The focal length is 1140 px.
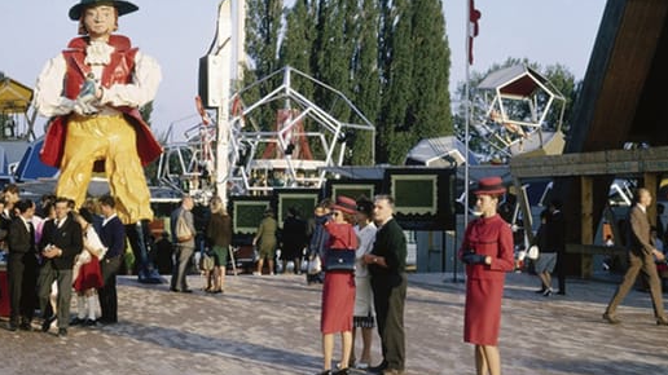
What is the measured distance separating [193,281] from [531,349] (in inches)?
452

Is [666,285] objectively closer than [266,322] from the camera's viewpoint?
No

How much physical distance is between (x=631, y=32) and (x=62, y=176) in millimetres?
11350

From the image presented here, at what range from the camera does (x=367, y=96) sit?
5483cm

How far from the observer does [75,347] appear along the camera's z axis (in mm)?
12852

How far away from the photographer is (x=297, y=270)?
28181 mm

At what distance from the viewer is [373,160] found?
177 ft

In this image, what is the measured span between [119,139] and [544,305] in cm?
727

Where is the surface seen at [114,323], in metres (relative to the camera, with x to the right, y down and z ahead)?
(-2.93, 1.82, 15.18)

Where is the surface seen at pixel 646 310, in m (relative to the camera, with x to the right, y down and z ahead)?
(4.84, 1.91, 17.68)

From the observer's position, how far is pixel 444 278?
80.9 feet

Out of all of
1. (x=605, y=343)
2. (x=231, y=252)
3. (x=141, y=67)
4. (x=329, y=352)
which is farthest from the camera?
(x=231, y=252)

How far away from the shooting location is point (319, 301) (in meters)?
18.8

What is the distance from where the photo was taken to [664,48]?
23900mm

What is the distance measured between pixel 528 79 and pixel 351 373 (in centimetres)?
3715

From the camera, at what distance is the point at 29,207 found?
48.1 ft

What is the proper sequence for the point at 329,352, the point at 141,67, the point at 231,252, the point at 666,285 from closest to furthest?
the point at 329,352 < the point at 141,67 < the point at 666,285 < the point at 231,252

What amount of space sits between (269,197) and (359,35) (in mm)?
25392

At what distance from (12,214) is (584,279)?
1364 cm

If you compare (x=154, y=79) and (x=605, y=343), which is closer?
(x=605, y=343)

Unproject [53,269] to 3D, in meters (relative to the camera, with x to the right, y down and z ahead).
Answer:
(-3.44, 1.01, 13.97)

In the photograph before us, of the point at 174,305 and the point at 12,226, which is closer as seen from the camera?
the point at 12,226

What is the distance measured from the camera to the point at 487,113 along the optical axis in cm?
4808
